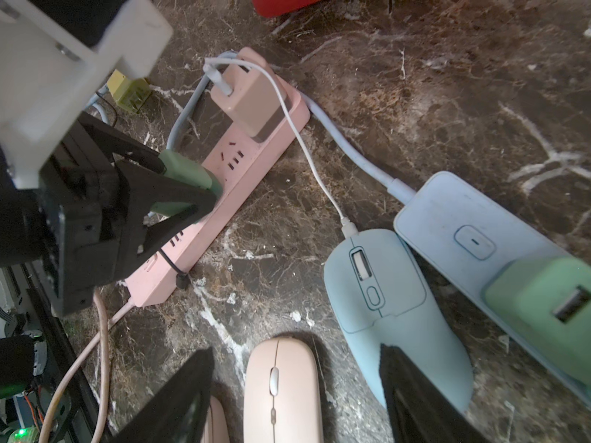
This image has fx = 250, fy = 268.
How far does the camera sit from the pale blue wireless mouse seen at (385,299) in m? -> I'd say 0.140m.
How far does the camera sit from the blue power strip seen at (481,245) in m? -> I'd say 0.130m.
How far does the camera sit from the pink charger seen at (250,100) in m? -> I'd say 0.163m.
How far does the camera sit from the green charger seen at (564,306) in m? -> I'd say 0.081m.
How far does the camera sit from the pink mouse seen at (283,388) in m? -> I'd say 0.167m.
